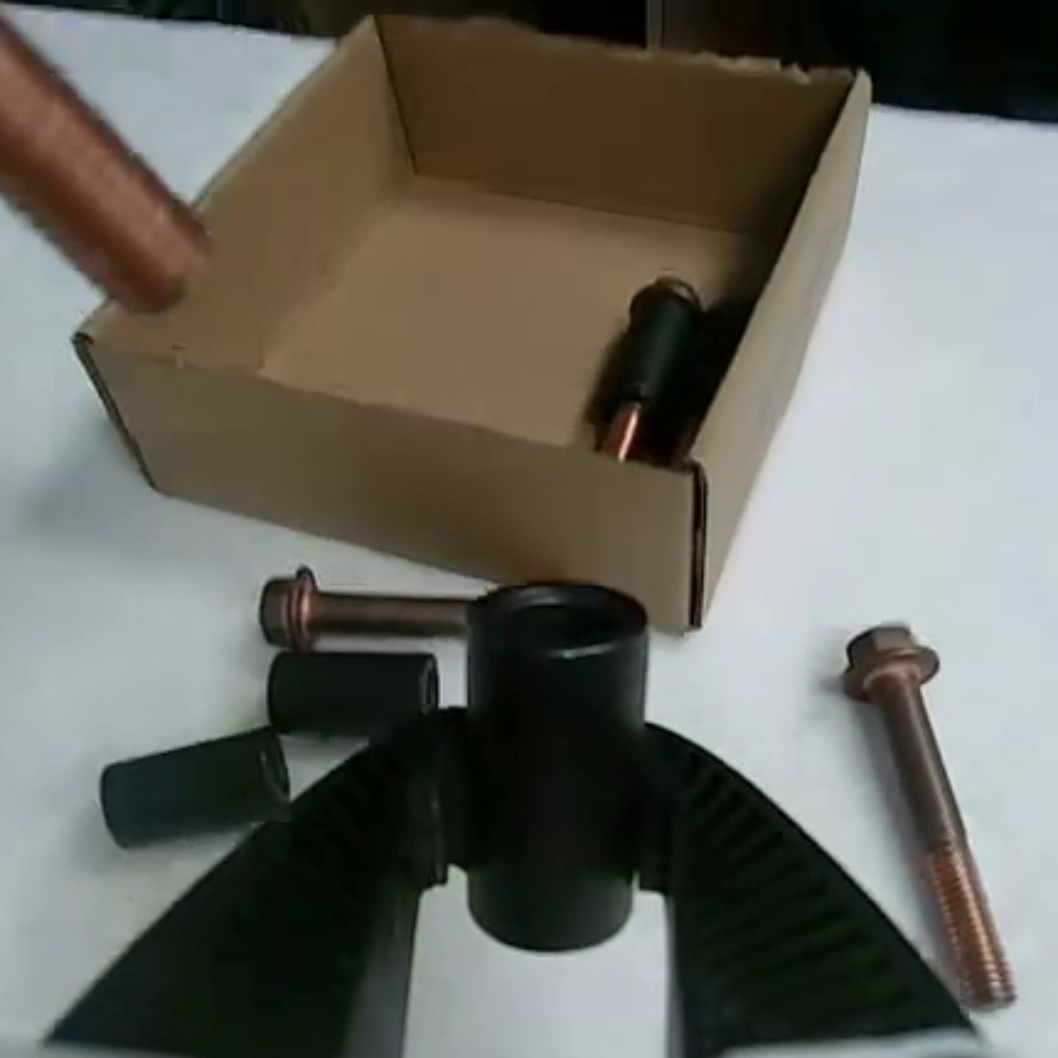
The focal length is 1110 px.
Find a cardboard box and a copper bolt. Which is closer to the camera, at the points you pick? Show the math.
Cardboard box: pixel (449, 215), depth ≈ 35.9 cm
Copper bolt: pixel (891, 665), depth ≈ 24.0 cm
Comparison: 24.0 < 35.9
Closer: copper bolt
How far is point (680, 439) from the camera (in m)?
0.301
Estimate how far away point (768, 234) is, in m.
0.345
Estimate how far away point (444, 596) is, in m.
0.258
